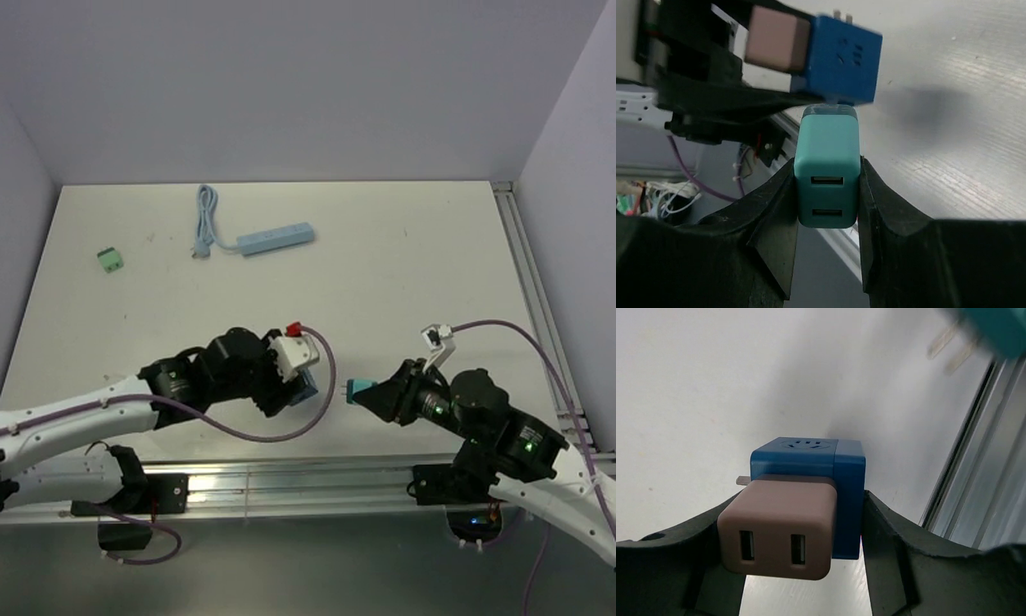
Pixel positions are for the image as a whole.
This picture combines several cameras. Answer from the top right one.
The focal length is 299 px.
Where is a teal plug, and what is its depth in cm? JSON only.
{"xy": [827, 170], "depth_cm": 11.3}
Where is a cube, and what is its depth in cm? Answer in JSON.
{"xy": [841, 60], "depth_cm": 22.9}
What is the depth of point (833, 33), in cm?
22.4
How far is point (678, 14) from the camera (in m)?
0.20
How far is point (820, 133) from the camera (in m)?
0.12
